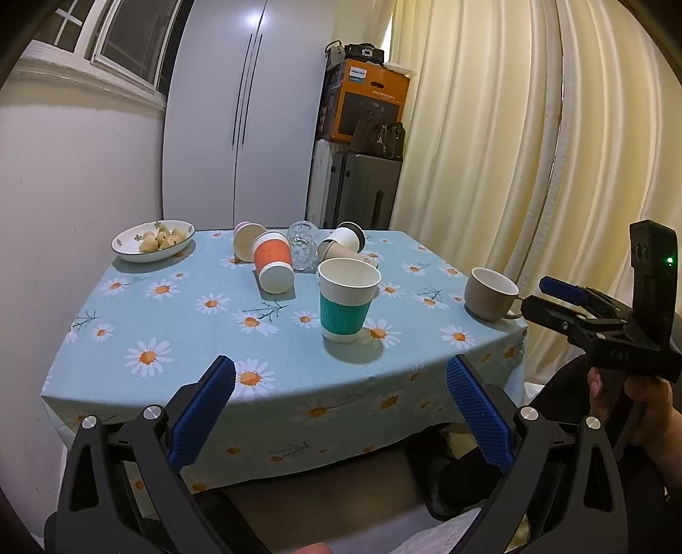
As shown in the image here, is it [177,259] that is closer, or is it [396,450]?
[177,259]

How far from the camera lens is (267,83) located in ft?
4.082

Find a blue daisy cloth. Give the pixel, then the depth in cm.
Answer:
[170,324], 30.0 cm

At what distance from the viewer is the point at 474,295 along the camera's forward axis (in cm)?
42.3

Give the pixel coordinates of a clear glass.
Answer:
(302, 246)

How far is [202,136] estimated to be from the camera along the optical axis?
1273mm

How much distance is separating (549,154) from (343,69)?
1.183 m

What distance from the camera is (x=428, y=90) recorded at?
1093mm

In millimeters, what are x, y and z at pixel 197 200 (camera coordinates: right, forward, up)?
(-941, 1467, 553)

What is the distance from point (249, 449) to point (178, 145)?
1.697 m

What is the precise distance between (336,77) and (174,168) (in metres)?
1.152

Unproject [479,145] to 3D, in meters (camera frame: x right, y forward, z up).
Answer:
(0.630, 0.972, 0.643)

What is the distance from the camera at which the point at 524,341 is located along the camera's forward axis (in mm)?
436

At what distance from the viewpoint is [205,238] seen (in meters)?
0.555

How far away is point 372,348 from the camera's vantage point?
13.09 inches

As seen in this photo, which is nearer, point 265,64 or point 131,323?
point 131,323

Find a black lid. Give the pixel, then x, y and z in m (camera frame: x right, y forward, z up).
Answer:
(360, 236), at (0.037, 0.544, 0.102)

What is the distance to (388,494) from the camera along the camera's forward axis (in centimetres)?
47.7

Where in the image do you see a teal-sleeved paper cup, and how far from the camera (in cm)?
[345, 300], 29.3 cm

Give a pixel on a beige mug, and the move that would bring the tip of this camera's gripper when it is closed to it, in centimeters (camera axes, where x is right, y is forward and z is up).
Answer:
(491, 293), offset (25.0, 26.3, 2.1)

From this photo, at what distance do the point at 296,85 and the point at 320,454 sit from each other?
72.33 inches

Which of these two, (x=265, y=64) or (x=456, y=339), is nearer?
(x=456, y=339)
